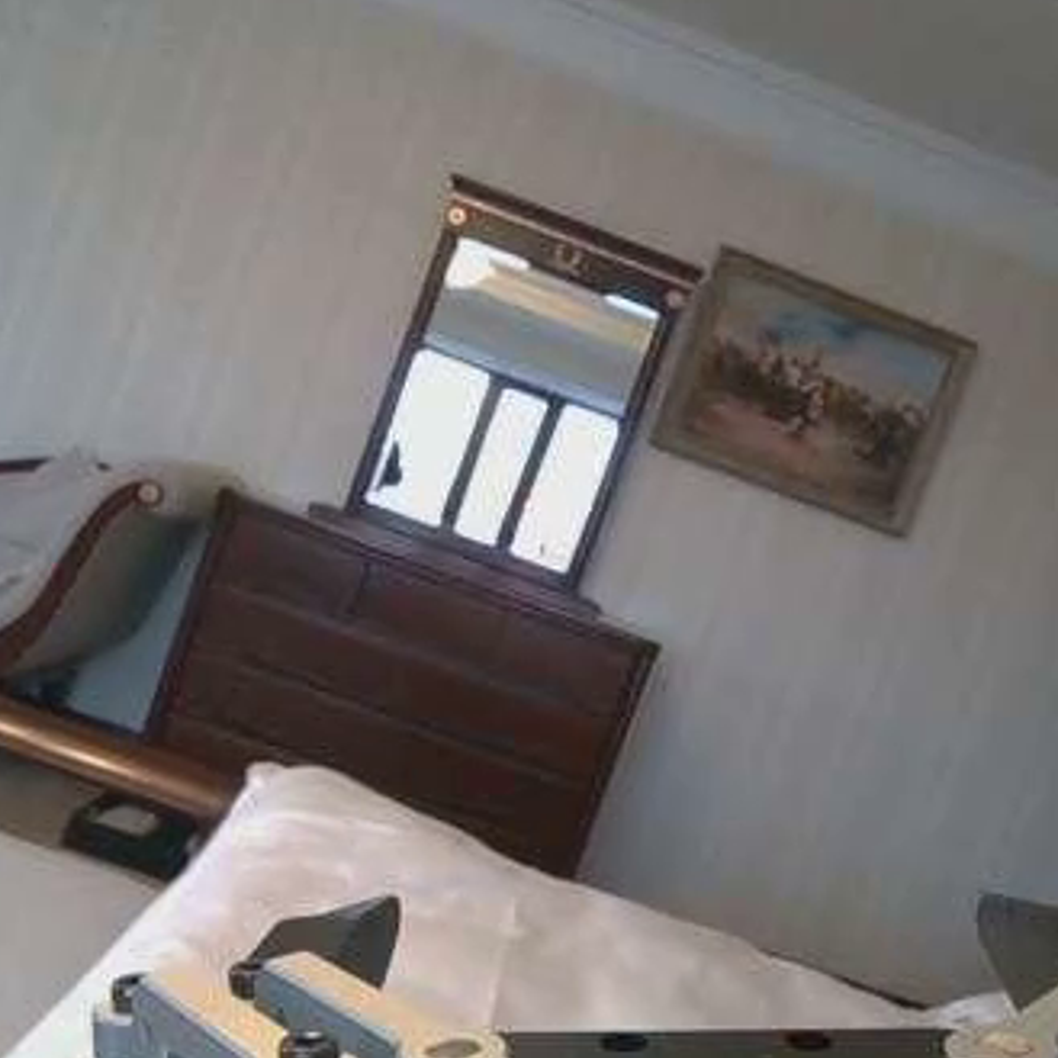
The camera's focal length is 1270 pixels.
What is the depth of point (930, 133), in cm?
358.6
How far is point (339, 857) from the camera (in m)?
1.45
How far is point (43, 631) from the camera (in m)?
2.88
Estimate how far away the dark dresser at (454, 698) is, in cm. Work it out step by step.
Real size ≈ 113.0 cm
Edge pixels: (186, 611), (614, 751)
Size in pixels = √((614 - 186)² + (751 - 611)²) = 450 px
Distance from the camera = focal length × real size / size in pixels = 1270 × 113.0 / 450 = 318.9 cm
